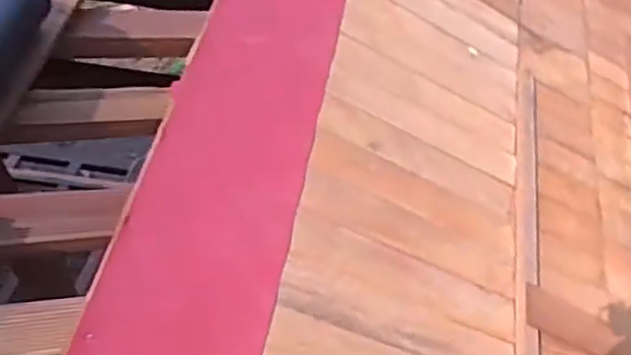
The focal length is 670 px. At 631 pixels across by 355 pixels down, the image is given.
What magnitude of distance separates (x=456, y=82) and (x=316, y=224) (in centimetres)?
47.7

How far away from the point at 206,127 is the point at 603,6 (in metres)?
1.170

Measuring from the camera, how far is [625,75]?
1.537m

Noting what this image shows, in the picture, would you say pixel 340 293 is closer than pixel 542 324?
Yes

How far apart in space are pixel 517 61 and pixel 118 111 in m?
0.826

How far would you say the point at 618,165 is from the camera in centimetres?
135.9

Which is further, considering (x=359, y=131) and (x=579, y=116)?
(x=579, y=116)

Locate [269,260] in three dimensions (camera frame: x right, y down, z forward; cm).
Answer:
(-6.0, 11.4, 90.6)

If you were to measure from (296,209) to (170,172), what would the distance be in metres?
0.175

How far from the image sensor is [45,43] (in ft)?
2.995

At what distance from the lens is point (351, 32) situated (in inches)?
46.82

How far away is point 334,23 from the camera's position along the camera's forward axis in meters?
1.185

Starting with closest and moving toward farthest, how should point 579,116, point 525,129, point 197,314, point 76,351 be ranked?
point 76,351, point 197,314, point 525,129, point 579,116

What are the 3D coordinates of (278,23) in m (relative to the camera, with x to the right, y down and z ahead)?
(-0.056, -0.247, 1.129)

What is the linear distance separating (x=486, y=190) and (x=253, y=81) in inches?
16.89

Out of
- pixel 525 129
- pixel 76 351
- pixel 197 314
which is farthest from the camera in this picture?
pixel 525 129

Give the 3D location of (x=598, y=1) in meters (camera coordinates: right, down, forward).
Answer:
(0.702, -0.432, 1.659)

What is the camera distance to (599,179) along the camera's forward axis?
4.304ft

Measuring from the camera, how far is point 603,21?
161.7 centimetres

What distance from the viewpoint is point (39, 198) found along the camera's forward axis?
84.8 cm

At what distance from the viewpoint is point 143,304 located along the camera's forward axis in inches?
30.85

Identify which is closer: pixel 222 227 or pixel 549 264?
pixel 222 227

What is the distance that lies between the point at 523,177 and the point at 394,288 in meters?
0.407
